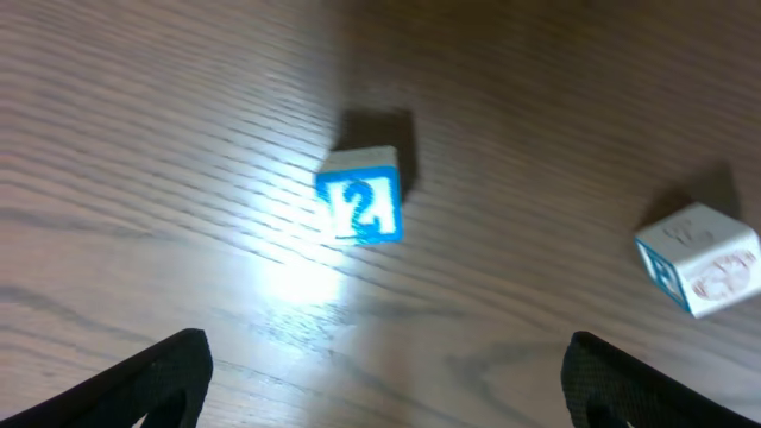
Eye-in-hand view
Horizontally speaking, is the cube @ (698,249) right of the tool tip? Answer in JSON. -> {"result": true}
how far away is the cube @ (698,249) from the camera in this shot
Answer in mm. Answer in JSON. -> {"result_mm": 150}
